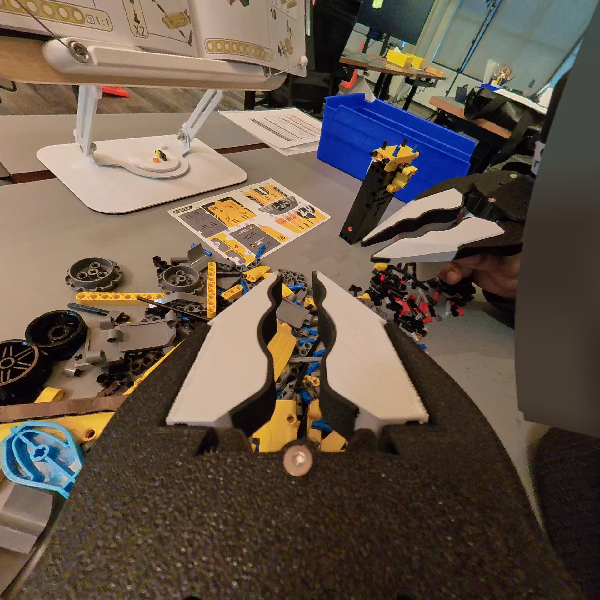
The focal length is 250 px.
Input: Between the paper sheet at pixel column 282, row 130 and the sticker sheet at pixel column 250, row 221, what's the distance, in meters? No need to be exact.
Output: About 0.39 m
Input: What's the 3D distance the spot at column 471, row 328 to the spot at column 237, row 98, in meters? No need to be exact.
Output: About 3.56 m
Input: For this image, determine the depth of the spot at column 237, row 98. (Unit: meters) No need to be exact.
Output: About 2.85 m
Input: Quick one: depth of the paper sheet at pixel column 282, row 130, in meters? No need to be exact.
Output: About 0.59 m
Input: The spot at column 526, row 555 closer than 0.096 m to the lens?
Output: Yes
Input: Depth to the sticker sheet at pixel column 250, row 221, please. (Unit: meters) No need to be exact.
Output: About 0.34 m
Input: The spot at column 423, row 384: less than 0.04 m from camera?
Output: No
